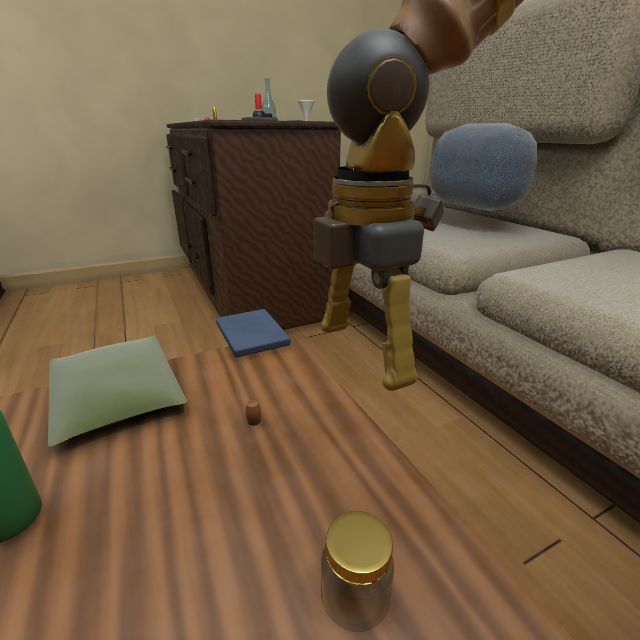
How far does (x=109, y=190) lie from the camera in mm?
2494

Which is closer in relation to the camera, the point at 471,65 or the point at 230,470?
the point at 230,470

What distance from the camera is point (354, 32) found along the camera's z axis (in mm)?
2774

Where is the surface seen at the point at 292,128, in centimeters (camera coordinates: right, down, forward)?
(-11.1, -76.9, 154.8)

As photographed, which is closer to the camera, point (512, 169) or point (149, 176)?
point (512, 169)

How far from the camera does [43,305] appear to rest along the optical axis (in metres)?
2.169

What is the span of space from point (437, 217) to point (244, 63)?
2.776m

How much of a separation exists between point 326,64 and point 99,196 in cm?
182.5

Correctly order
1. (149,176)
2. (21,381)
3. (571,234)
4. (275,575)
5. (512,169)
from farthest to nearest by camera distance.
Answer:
(149,176) > (571,234) > (21,381) > (512,169) > (275,575)

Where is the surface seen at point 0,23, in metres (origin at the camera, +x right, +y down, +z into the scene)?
(-1.652, -1.533, 1.992)

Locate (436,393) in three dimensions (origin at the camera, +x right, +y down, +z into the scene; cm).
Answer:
(44.1, 27.8, 145.8)

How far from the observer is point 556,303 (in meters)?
0.984

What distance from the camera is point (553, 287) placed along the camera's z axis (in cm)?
104.9

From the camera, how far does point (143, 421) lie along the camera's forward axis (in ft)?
2.120

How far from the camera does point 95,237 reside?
2.564 m

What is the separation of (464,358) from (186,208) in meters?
1.713

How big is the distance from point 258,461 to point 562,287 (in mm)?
940

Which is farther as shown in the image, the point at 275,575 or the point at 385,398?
the point at 385,398

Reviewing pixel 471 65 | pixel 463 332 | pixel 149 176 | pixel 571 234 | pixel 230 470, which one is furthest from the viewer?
pixel 149 176

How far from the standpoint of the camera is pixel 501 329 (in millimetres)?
1114

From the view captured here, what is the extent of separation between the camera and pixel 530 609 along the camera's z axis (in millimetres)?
395

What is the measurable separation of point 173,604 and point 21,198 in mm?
2721

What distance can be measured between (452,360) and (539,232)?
72.8cm
